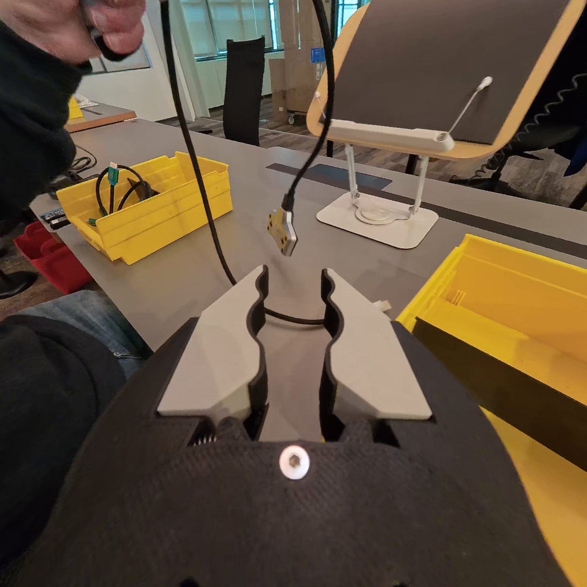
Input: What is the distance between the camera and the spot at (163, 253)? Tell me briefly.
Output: The depth is 501 mm.
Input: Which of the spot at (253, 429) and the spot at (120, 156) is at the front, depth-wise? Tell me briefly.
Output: The spot at (253, 429) is closer to the camera.
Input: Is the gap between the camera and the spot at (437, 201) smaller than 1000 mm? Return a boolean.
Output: True
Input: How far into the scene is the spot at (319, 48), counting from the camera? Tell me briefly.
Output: Somewhere near 3011 mm.
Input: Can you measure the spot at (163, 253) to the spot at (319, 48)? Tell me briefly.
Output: Just about 3887 mm.
